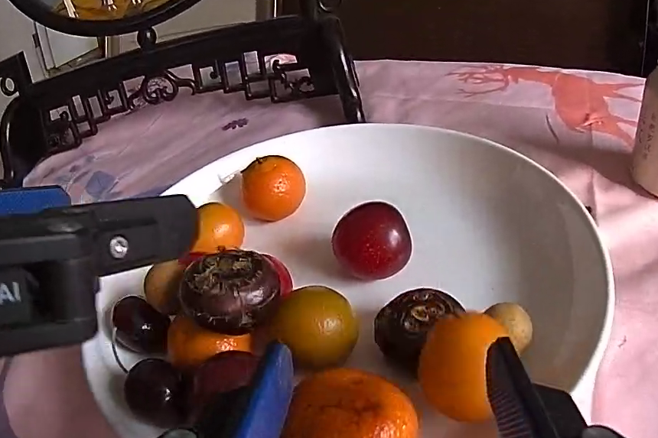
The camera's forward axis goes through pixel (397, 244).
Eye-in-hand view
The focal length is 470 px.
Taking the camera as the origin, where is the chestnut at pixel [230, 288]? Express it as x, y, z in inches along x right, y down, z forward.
(-2.4, 0.8, 6.6)

